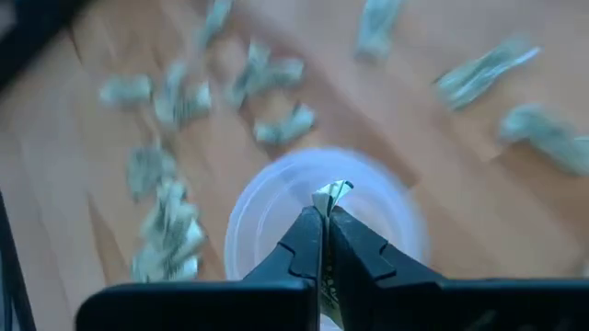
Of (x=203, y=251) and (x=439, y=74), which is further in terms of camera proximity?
(x=203, y=251)

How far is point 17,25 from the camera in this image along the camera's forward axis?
1.316 ft

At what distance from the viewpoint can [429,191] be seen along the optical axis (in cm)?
22.1

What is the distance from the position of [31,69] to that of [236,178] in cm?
39.7

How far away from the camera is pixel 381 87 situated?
0.251m

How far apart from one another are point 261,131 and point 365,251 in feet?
0.706

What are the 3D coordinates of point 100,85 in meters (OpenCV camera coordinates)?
(-0.251, -0.102, 0.374)

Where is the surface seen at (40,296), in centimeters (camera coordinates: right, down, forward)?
(-28.8, 14.5, 32.8)

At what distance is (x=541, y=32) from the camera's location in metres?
0.219

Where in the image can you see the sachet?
(332, 192)

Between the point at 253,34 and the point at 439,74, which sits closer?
the point at 439,74

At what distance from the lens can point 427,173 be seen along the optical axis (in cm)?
22.4

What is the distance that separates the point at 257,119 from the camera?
0.932 ft

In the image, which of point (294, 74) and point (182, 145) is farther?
point (182, 145)

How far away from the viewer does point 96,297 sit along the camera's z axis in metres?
0.035

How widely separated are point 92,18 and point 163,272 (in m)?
0.376

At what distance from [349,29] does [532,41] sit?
0.465 feet

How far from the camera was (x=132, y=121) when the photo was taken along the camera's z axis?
1.117 feet
